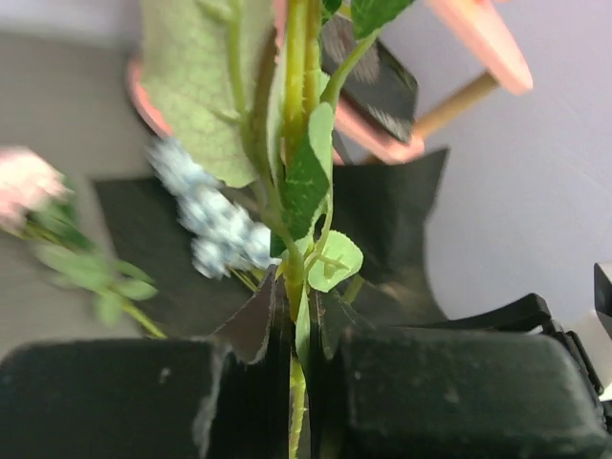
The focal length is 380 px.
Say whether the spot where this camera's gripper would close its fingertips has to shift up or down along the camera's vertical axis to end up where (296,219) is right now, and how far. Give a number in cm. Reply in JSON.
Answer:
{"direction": "up", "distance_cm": 2.1}

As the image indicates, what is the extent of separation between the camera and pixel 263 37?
0.076m

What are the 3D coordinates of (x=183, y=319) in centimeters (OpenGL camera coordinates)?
(-14.2, -10.1, -42.9)

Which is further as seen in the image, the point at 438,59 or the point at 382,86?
the point at 438,59

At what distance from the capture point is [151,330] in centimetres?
38.9

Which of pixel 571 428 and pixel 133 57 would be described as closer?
pixel 571 428

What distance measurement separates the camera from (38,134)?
409 millimetres

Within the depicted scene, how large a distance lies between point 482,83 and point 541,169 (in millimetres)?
210

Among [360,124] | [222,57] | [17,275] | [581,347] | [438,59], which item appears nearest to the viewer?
[222,57]

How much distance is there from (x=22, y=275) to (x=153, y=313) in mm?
126

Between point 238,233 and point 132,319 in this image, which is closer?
point 132,319

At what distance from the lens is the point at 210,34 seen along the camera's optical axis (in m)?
0.072

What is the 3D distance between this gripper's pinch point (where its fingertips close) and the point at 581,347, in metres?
0.197

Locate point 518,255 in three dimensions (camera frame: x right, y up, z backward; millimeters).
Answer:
(371, -42, -653)

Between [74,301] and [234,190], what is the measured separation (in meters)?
0.250

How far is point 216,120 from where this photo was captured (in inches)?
3.23

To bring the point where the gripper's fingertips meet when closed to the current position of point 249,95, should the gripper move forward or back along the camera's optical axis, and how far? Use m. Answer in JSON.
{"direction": "back", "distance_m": 0.068}

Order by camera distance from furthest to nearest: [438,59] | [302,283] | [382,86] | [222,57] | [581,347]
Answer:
[438,59]
[382,86]
[581,347]
[302,283]
[222,57]

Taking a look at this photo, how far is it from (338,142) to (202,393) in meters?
0.762

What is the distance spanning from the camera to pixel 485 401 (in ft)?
0.101

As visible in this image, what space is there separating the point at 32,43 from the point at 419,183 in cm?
53.3

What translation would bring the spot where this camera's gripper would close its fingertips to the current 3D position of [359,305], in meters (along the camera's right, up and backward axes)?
(0.089, -0.104, -0.473)

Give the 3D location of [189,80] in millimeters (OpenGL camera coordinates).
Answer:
(-24, 31, -76)

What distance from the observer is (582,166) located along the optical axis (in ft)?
1.866

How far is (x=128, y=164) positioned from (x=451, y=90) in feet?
1.842

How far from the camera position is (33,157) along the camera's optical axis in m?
0.346

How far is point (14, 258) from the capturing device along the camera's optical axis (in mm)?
351
